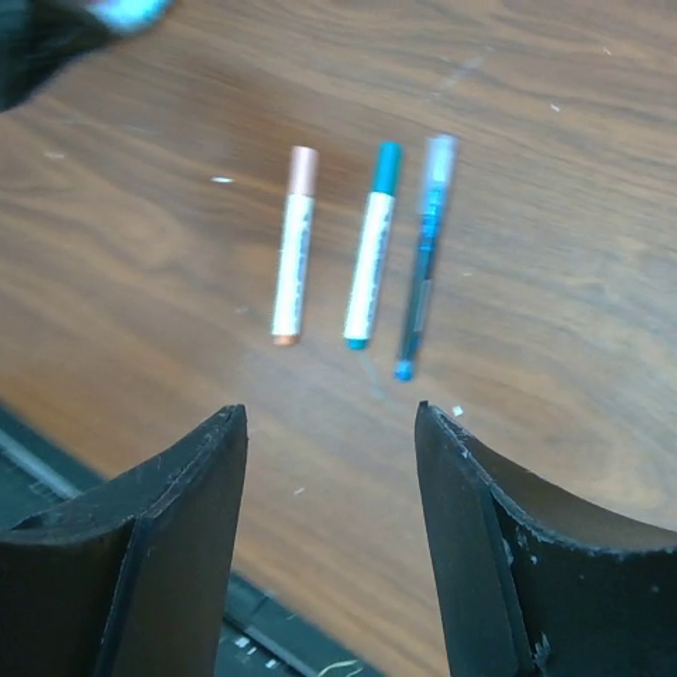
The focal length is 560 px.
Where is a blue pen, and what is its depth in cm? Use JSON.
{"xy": [422, 257], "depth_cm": 31.7}
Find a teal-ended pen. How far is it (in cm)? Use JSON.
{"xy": [371, 243], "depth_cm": 32.5}
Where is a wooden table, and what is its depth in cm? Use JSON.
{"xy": [605, 212], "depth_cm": 29.0}
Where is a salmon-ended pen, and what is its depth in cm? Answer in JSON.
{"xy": [292, 244], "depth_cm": 34.1}
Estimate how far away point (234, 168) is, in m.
0.365
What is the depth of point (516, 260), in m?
0.305
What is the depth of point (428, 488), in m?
0.127
